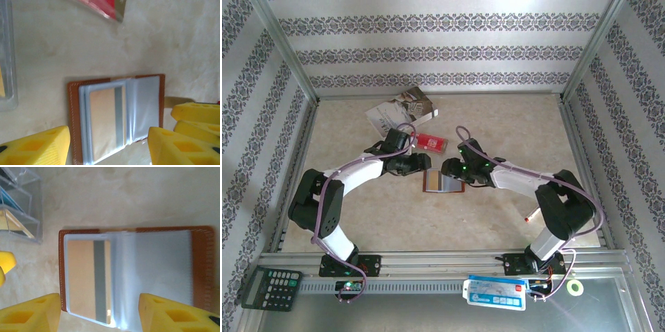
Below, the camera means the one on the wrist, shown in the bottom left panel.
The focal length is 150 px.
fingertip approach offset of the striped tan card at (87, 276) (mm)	64
